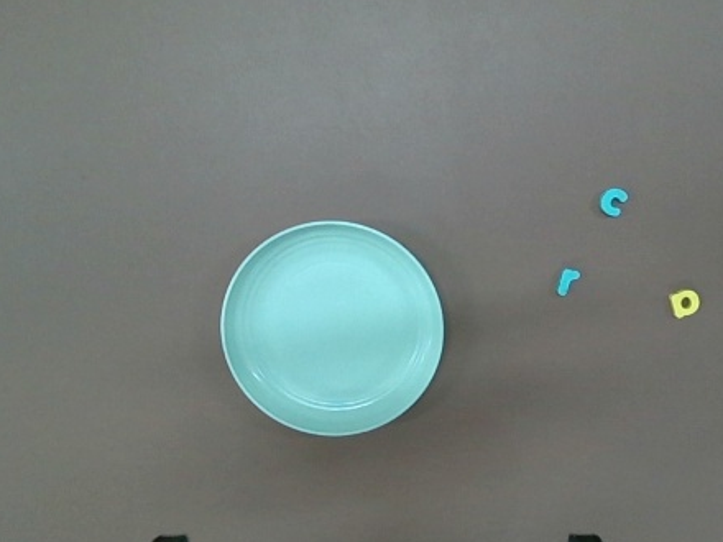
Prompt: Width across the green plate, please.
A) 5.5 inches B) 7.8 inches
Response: B

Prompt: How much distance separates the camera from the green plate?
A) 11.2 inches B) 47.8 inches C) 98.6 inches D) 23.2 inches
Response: D

